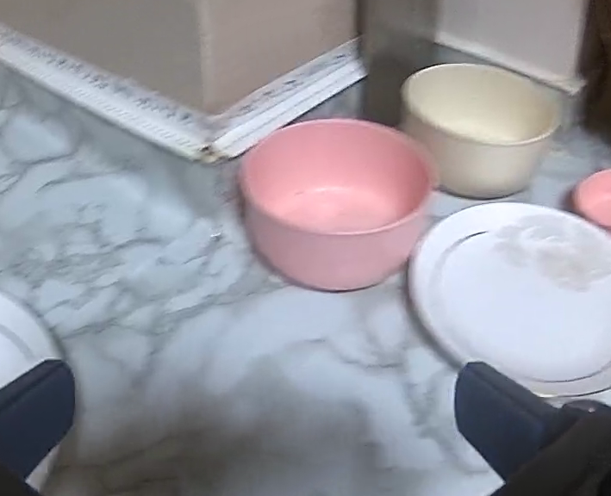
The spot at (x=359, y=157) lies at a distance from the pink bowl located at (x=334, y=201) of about 35 mm.
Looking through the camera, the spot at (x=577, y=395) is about 324 mm away.
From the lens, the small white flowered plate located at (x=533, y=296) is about 376 mm away.
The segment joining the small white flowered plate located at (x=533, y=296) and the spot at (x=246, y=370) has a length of 178 mm.
